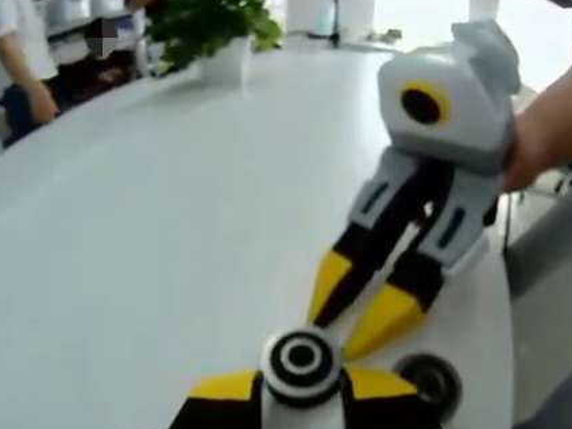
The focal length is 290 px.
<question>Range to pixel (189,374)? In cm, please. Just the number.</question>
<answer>13.8</answer>
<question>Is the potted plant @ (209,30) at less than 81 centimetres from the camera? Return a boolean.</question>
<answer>true</answer>
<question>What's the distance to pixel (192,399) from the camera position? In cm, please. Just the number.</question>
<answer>7.6</answer>
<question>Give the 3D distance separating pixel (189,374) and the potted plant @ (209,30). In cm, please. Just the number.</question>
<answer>69.4</answer>
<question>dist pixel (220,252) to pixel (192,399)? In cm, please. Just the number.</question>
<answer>14.4</answer>
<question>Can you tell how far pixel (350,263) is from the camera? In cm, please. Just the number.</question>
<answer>15.6</answer>
